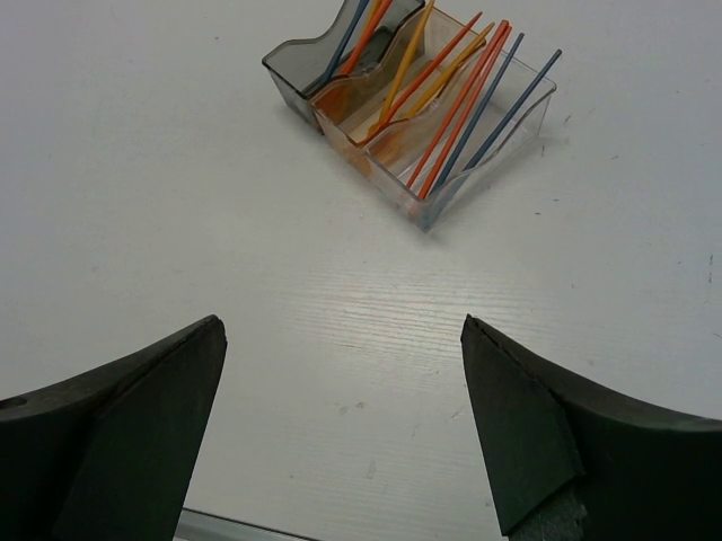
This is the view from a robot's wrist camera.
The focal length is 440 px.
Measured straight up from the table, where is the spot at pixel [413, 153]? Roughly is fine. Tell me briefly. It's 19 millimeters up.
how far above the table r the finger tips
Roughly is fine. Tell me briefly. The drop is 240 millimeters.
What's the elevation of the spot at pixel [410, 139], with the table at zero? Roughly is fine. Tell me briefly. It's 32 millimeters up.
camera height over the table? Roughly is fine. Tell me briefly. It's 383 millimeters up.
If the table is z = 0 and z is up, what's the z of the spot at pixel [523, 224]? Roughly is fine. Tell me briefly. It's 0 millimeters up.
